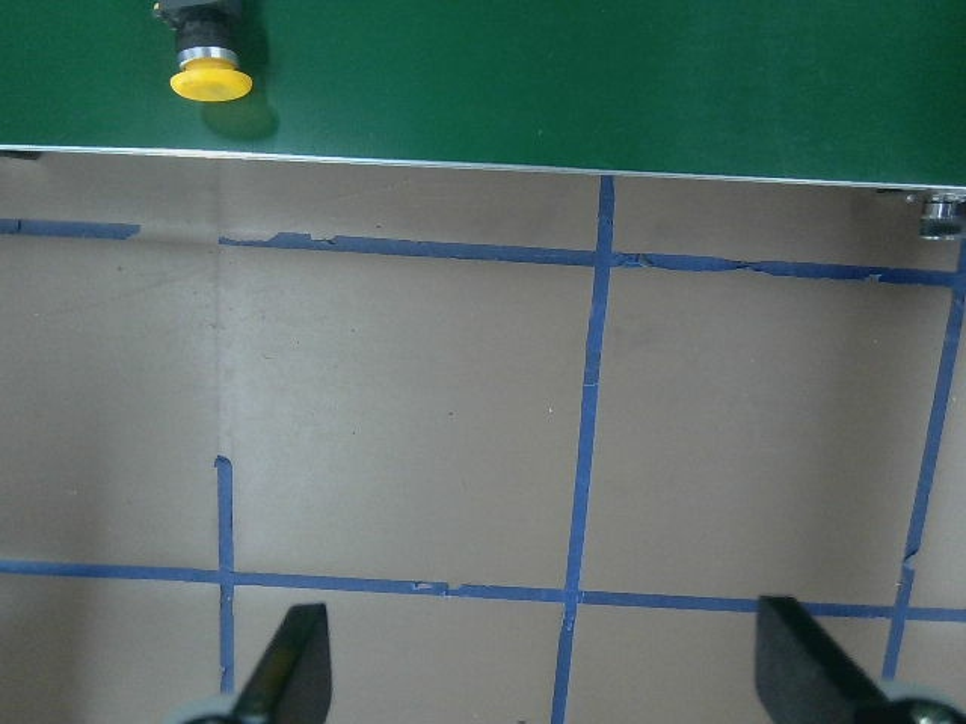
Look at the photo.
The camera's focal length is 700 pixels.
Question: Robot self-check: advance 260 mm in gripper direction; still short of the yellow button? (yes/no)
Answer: No

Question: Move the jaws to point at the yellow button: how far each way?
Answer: 149 mm left, 175 mm up

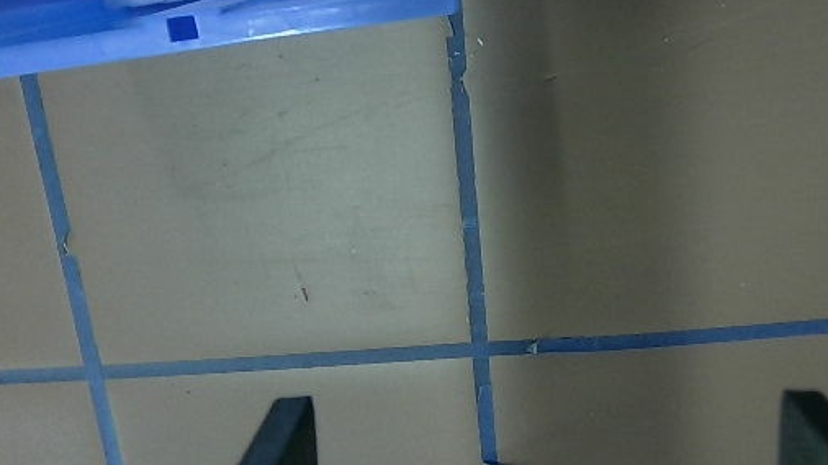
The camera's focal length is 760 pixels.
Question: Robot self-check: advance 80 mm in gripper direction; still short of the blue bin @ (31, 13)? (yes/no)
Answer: Yes

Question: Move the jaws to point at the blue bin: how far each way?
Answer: 211 mm left, 93 mm up

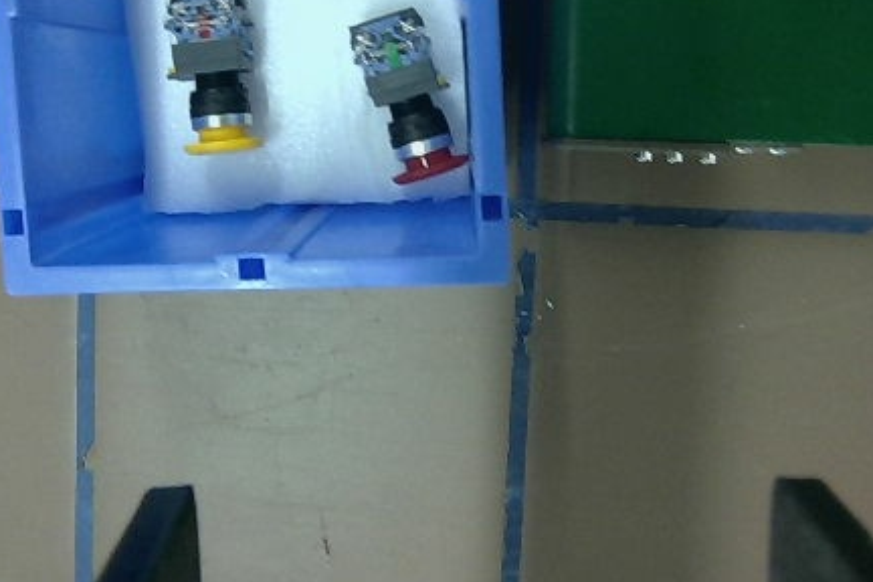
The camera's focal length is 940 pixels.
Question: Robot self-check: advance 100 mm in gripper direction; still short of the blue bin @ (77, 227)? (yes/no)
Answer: Yes

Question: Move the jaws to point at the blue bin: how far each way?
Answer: 158 mm left, 3 mm up

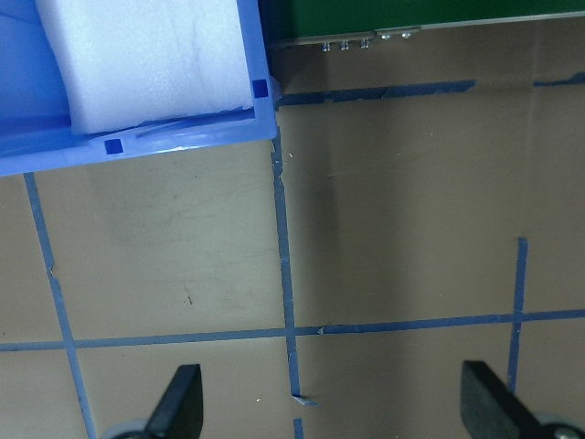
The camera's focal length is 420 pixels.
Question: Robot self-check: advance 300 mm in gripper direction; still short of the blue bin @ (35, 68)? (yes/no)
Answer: No

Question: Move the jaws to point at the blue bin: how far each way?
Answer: 218 mm left, 157 mm up

